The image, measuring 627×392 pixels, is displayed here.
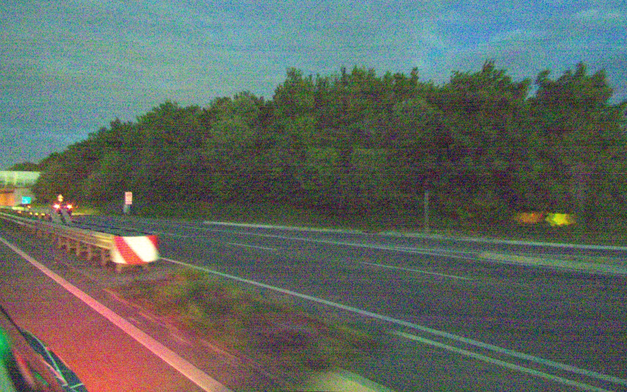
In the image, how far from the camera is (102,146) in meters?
75.4

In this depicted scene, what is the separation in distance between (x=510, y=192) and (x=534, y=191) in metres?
1.26

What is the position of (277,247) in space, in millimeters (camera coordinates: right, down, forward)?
(-1096, 1757, 11260)

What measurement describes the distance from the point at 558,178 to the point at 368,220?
41.5ft

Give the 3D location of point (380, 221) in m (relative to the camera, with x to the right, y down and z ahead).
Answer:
(5.19, 1.90, 23.39)

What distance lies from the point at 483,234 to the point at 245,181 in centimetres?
2061

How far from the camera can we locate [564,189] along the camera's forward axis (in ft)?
67.8

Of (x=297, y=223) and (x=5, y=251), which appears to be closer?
(x=5, y=251)

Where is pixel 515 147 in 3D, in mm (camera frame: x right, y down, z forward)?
(13051, -2888, 20528)

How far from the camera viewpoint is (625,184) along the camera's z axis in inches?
897

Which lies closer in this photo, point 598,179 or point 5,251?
point 5,251

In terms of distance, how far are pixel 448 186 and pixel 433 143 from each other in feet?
10.7

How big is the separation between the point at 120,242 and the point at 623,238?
27514 millimetres

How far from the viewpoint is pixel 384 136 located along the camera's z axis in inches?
1199

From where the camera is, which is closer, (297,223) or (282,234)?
(282,234)

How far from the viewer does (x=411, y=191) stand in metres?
24.3

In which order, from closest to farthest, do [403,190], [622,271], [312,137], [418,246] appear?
[622,271] < [418,246] < [403,190] < [312,137]

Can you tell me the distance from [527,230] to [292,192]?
17039mm

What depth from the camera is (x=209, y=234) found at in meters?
16.4

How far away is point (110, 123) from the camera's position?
78.6m

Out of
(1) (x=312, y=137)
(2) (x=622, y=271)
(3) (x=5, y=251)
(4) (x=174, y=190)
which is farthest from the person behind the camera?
(4) (x=174, y=190)

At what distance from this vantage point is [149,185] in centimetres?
4508

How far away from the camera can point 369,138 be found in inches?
1155
